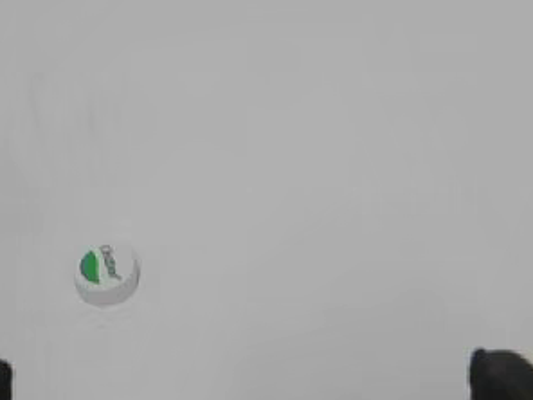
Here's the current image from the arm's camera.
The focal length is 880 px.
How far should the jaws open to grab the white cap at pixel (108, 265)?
3.0 centimetres
